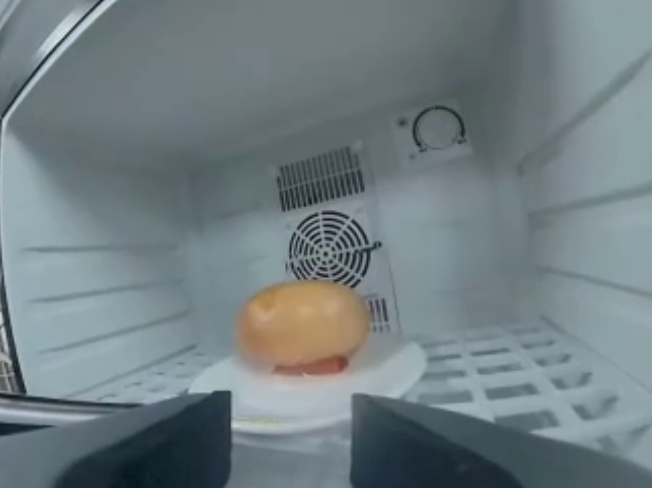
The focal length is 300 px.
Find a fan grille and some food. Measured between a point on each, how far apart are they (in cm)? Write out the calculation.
Fan grille: pixel (331, 246), depth ~ 28.7 cm
Food: pixel (298, 324), depth ~ 18.0 cm
Offset in the image plane ~ 5.7 cm
Depth offset = 28.7 - 18.0 = 10.7 cm
Total distance = sqrt(offset in the image plane**2 + depth offset**2) = sqrt(5.7**2 + 10.7**2) = 12.1 cm
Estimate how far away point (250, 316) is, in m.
0.193
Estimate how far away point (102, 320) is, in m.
0.242
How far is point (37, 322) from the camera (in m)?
0.191
